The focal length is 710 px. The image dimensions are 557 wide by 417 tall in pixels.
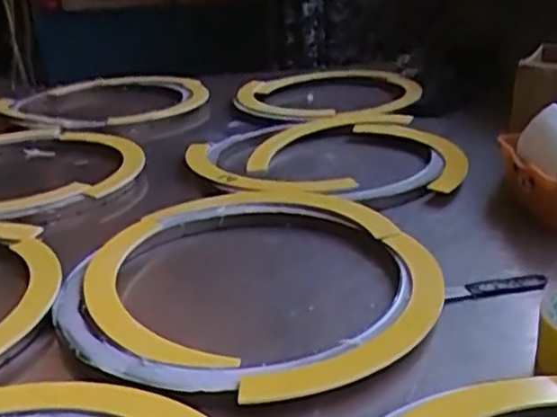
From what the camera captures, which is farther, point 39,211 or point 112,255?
point 39,211

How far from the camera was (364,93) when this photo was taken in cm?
123.9

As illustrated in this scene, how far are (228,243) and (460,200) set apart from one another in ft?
0.899

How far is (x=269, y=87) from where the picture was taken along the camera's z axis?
49.38 inches

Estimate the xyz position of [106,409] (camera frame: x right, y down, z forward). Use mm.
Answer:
(-119, 139, 498)

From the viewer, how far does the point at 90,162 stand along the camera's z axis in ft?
3.380

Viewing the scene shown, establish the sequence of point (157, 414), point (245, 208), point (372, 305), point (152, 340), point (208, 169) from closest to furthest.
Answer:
point (157, 414), point (152, 340), point (372, 305), point (245, 208), point (208, 169)

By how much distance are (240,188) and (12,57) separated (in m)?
1.800

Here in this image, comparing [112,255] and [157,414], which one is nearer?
[157,414]

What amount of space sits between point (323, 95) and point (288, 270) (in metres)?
0.643

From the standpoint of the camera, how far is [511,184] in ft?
2.473

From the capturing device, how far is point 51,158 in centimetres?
105.3

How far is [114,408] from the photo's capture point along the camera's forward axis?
49.9 centimetres

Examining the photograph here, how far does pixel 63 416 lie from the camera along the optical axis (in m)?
0.496

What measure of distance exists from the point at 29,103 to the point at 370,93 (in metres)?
0.641

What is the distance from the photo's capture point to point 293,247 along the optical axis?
75.9cm

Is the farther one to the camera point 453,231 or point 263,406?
point 453,231

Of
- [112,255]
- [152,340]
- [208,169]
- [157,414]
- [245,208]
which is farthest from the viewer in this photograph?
[208,169]

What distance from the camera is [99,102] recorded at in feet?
4.533

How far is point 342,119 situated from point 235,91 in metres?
0.256

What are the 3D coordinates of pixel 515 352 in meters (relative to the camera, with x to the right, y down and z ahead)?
(0.194, 0.118, 0.574)

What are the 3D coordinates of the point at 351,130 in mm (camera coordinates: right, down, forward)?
(111, -118, 1077)

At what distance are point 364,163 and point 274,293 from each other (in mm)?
341
